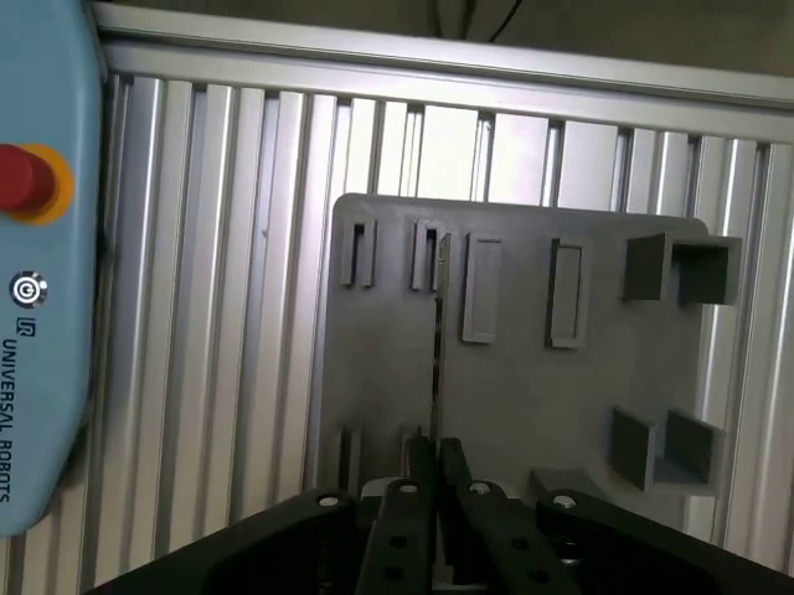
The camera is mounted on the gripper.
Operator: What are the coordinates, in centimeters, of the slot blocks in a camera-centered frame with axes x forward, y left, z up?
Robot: (25.8, -4.5, 0.9)
